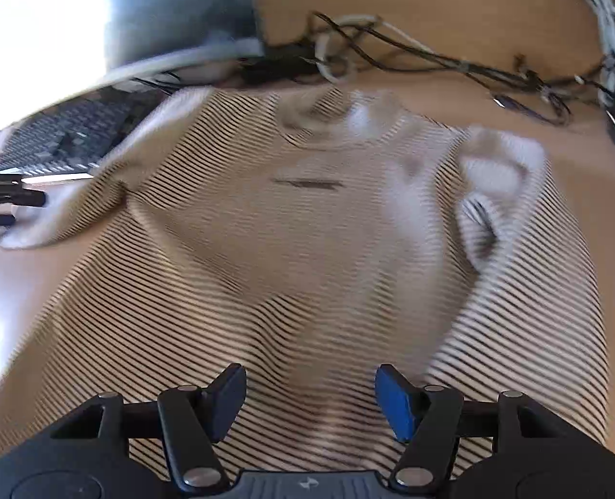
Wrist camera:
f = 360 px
Could you estimate how far the striped shirt at (304,259) is from the camera?
21.4 centimeters

Based on this photo, what's the distance between the striped shirt at (304,259) and point (235,137)?
13.9 centimeters

Tell me which of point (399,86) and point (88,303) sits nearer to the lens.
point (88,303)

From the camera's point of view, is point (235,137) more than 13 centimeters away?
yes

What's the camera's distance to point (374,254)?
20.2 centimeters

Check whether the distance from the camera to point (404,284) exceeds 30 centimeters.
no

